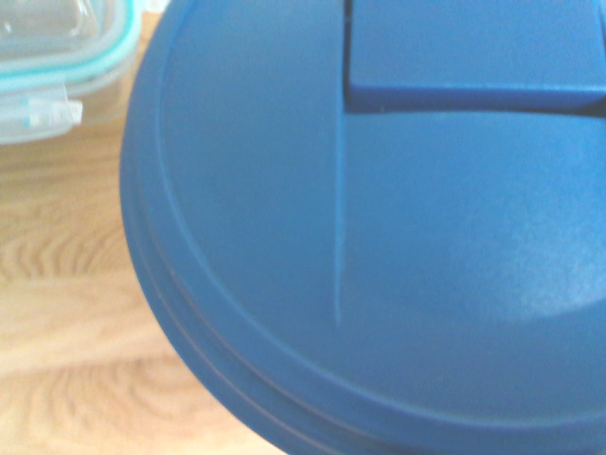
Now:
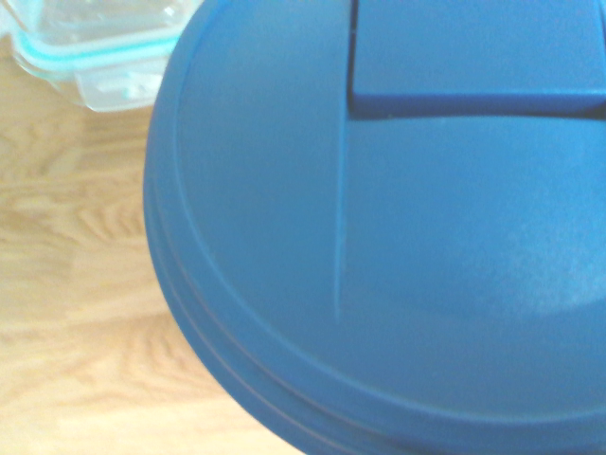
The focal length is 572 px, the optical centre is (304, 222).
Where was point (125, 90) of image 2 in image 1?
[26, 119]
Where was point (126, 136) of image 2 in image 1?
[30, 165]
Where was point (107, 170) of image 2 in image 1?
[7, 203]
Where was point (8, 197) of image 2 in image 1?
out of view
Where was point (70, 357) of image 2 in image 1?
out of view
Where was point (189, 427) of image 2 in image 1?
out of view
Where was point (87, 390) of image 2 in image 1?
out of view
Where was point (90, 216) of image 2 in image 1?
out of view
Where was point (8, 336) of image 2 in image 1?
out of view
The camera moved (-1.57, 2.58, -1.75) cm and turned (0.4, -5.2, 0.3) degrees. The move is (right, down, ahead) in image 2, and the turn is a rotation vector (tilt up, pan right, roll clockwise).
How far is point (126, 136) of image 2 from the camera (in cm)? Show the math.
Same point in image 1: (30, 165)
Lens distortion: small
Without the rotation = (30, 165) rotated by (-0.4, 5.2, -0.3) degrees = (91, 172)
Parallax in y = 172 - 136 = 36 px
Pixels from centre = 172 - 222 = -50 px
Depth = (focal length * move down - pixels from centre * move ahead) / parallax = (572 * 2.58 - (-50) * (-1.75)) / 36 = (1475.76 - 87.5) / 36 = 1388.26 / 36 = 38.6 cm
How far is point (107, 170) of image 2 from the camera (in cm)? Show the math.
Same point in image 1: (7, 203)
Lens distortion: small
Without the rotation = (7, 203) rotated by (-0.4, 5.2, -0.3) degrees = (70, 209)
Parallax in y = 209 - 170 = 39 px
Pixels from centre = 209 - 222 = -13 px
Depth = (focal length * move down - pixels from centre * move ahead) / parallax = (572 * 2.58 - (-13) * (-1.75)) / 39 = (1475.76 - 22.75) / 39 = 1453.01 / 39 = 37.3 cm
